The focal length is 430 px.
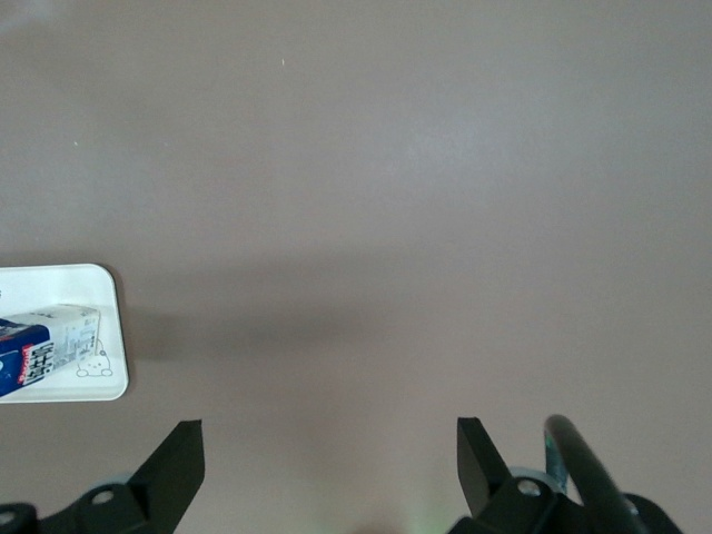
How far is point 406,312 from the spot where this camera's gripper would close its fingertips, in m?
0.48

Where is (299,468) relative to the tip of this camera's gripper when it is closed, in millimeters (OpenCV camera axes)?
(-84, 263, 526)

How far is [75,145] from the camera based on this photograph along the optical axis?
62.1 centimetres

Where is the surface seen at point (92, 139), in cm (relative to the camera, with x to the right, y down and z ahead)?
(-38.5, -18.7, 61.8)

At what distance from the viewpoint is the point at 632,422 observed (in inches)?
25.43

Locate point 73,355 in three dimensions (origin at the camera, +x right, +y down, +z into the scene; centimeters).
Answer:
(-40.9, 12.4, 61.2)

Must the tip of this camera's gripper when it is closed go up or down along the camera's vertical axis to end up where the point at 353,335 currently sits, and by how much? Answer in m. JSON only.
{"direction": "down", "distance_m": 0.040}

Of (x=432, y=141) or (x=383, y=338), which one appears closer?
(x=432, y=141)

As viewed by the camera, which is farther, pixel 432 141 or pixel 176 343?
pixel 176 343

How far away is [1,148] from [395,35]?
1.942ft

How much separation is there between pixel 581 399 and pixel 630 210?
0.29 m

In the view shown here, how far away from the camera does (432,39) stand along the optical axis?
0.57 meters

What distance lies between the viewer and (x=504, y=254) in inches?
24.16

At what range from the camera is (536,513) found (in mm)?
95

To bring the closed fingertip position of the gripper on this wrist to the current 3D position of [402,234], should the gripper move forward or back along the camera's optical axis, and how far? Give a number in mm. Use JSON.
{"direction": "forward", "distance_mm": 453}

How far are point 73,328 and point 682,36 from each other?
2.974ft

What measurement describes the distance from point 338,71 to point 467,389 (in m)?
0.50

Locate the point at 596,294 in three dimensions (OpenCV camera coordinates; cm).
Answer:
(34.3, 3.7, 61.6)

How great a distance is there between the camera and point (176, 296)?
65.1cm

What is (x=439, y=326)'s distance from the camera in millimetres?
637

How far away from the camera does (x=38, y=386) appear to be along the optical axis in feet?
2.24

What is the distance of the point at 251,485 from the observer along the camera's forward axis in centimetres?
70.1

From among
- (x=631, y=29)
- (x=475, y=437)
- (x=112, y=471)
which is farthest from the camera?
(x=112, y=471)

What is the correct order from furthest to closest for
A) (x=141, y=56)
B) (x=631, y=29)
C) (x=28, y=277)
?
1. (x=28, y=277)
2. (x=141, y=56)
3. (x=631, y=29)

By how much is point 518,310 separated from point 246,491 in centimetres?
52.3

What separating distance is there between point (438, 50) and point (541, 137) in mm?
181

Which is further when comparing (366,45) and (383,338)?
(383,338)
